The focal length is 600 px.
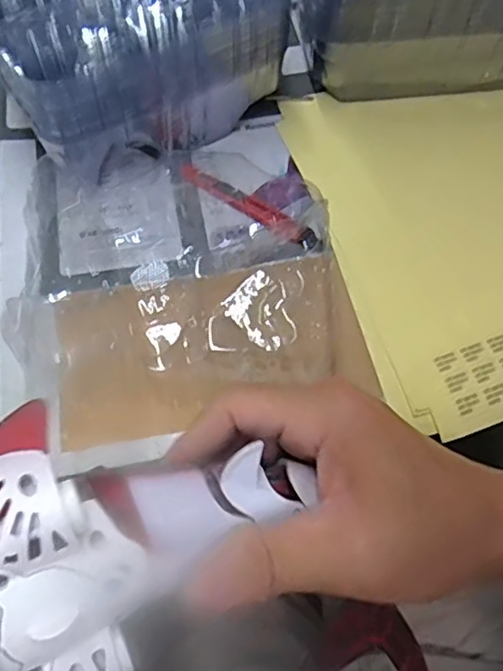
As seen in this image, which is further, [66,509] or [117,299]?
[117,299]

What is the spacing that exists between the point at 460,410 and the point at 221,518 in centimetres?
21.4

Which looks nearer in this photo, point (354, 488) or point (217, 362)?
point (354, 488)

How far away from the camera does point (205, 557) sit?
8.72 inches

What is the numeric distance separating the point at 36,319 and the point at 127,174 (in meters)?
0.142

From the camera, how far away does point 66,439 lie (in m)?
0.380

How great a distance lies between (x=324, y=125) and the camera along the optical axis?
1.650 ft

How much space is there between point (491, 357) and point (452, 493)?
0.188m

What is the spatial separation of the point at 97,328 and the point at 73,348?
0.067 ft

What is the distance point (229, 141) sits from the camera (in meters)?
0.492

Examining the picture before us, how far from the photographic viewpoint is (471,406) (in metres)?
0.386

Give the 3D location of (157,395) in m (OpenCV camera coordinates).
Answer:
(-0.060, 0.038, 0.388)

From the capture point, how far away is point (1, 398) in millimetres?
383

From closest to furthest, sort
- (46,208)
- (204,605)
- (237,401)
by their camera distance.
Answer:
(204,605)
(237,401)
(46,208)

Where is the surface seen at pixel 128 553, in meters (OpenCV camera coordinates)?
(-0.042, 0.074, 0.208)

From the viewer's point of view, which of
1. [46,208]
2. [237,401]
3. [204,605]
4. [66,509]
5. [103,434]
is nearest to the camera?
[66,509]

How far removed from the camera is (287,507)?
0.243m

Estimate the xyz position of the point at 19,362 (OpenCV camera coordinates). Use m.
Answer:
(-0.153, 0.018, 0.394)

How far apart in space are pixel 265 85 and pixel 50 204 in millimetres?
192

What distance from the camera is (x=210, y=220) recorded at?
1.485 feet

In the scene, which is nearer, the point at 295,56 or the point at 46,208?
the point at 46,208

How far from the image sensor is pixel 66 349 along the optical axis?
401 mm

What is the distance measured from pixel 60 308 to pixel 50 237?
0.209 ft
